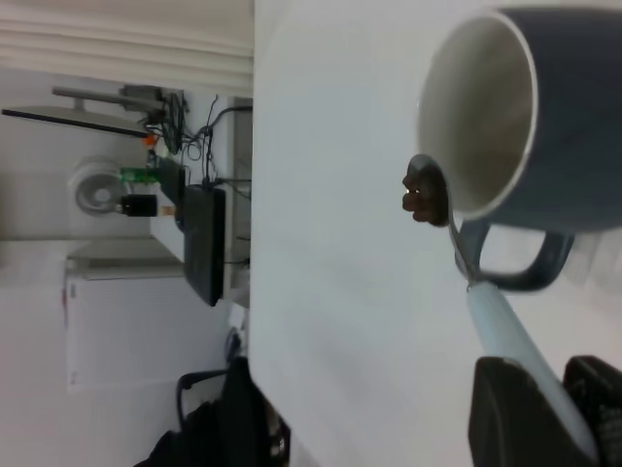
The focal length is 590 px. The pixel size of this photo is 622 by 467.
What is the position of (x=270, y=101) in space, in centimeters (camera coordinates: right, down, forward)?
(-4.3, -16.9, 72.7)

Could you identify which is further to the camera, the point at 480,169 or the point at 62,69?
the point at 62,69

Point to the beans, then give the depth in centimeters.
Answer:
(424,194), 20.2 centimeters

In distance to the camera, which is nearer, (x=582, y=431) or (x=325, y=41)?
(x=582, y=431)

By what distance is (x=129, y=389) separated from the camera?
2877 millimetres

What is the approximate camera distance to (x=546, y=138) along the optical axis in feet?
0.659

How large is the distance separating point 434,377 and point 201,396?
7.460 ft

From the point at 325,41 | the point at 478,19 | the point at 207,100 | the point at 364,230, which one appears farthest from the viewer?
the point at 207,100

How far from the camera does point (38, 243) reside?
2.659m

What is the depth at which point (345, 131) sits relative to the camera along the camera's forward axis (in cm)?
53.4

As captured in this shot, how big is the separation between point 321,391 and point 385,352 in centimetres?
15.1

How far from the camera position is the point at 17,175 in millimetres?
2555

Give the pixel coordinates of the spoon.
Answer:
[505, 321]

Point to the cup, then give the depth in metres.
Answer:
(544, 125), 0.199 metres

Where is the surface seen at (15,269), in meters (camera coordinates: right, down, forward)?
(-1.284, 0.133, 2.637)

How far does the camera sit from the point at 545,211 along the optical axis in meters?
0.224

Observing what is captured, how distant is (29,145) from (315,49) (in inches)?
90.34

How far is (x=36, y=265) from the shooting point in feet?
8.754

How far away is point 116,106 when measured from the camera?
202.3 cm

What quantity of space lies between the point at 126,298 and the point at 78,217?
1.390 feet
